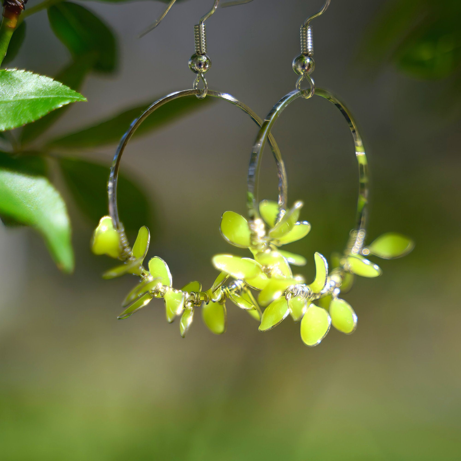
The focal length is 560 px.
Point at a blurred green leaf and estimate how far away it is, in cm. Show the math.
Pixel: (125, 119)
Opposite edges: (48, 144), (212, 99)
Size in the image = sqrt((212 - 48)**2 + (144 - 99)**2) = 170 px
Physical size ~ 2.9 cm
Depth = focal length * physical size / size in the image = 560 * 2.9 / 170 = 9.6 cm
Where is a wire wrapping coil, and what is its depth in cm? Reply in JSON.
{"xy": [200, 38], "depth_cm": 8.2}
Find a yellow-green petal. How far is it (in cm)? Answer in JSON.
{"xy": [390, 246], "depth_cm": 9.4}
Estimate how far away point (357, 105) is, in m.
0.120
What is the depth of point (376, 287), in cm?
12.4
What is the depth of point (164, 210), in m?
0.118
